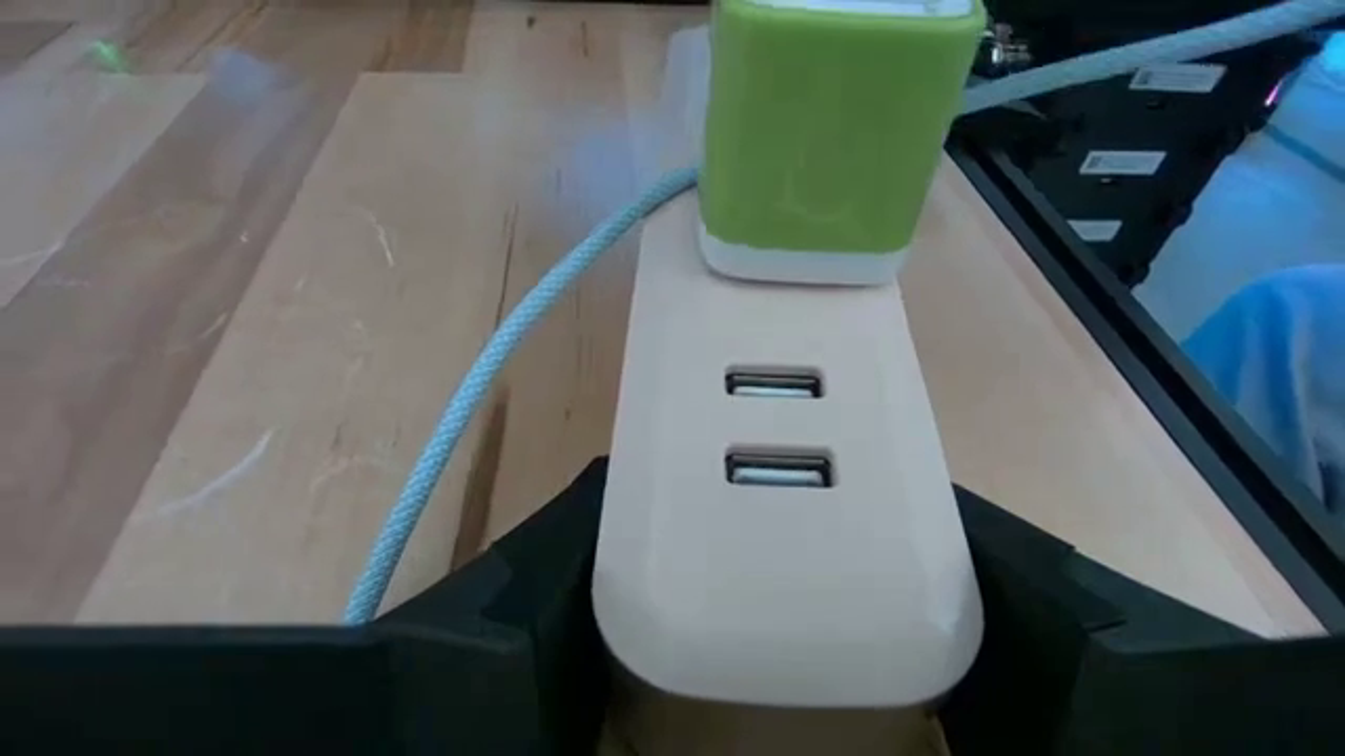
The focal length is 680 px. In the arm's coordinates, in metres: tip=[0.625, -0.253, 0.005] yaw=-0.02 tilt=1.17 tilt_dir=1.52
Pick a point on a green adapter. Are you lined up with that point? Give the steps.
Green adapter: at (835, 129)
Going straight down, the gripper lands at: (741, 504)
Error right in the picture ≈ 0.007 m
Error up in the picture ≈ 0.025 m
Picture right, in the arm's axes = (cos(yaw), sin(yaw)) = (cos(-0.02), sin(-0.02)) = (1.000, -0.020)
Picture up, in the arm's axes = (-sin(yaw), cos(yaw)) = (0.020, 1.000)
Move = error right × picture right + error up × picture up = 0.007 × (1.000, -0.020) + 0.025 × (0.020, 1.000) = (0.007, 0.025) m
Goal = tip + move = (0.625, -0.253) + (0.007, 0.025) = (0.632, -0.228) m
Distance to move = √(0.007² + 0.025²) = 0.026 m
Lined up (within 0.02 m)? 0.026 ≥ 0.02, so no
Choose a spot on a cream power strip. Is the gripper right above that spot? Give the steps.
Cream power strip: at (782, 494)
Going straight down, the gripper lands at: (741, 504)
Error right in the picture ≈ 0.000 m
Error up in the picture ≈ -0.017 m
Picture right, in the arm's axes = (cos(yaw), sin(yaw)) = (cos(-0.02), sin(-0.02)) = (1.000, -0.020)
Picture up, in the arm's axes = (-sin(yaw), cos(yaw)) = (0.020, 1.000)
Move = error right × picture right + error up × picture up = 0.000 × (1.000, -0.020) + (-0.017) × (0.020, 1.000) = (0.000, -0.017) m
Goal = tip + move = (0.625, -0.253) + (0.000, -0.017) = (0.625, -0.270) m
Distance to move = √(0.000² + (-0.017)²) = 0.017 m
Lined up (within 0.02 m)? 0.017 < 0.02, so yes
